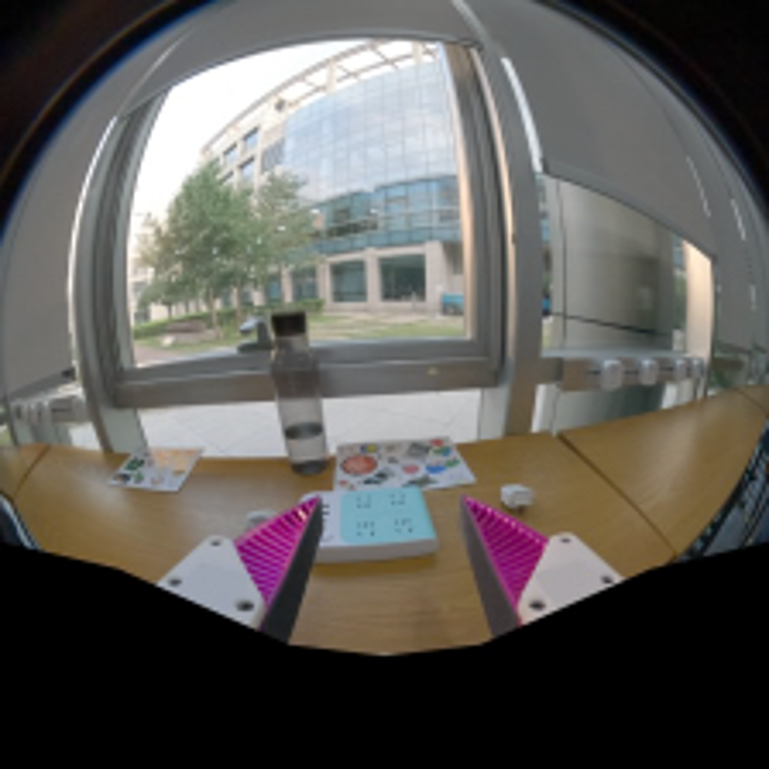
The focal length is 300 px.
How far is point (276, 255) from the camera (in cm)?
52.6
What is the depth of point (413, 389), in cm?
57.3
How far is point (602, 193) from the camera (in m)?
0.381
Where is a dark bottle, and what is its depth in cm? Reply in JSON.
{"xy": [293, 365], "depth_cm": 40.7}
